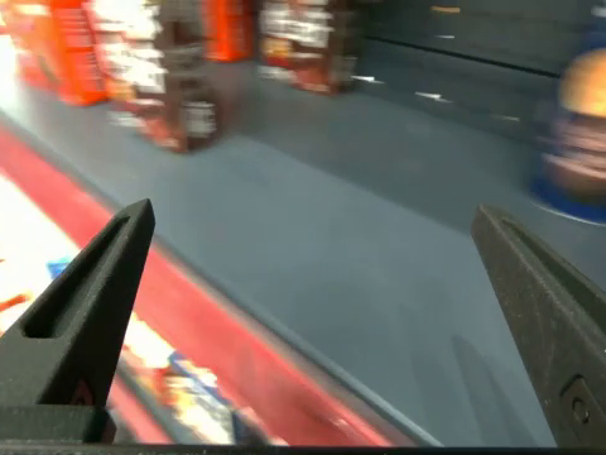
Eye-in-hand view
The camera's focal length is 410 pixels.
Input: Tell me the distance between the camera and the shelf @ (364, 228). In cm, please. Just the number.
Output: 27.8
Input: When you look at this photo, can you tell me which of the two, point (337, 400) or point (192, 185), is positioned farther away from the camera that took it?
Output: point (192, 185)
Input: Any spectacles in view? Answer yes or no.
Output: no
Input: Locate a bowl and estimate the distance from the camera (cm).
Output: no bowl in view
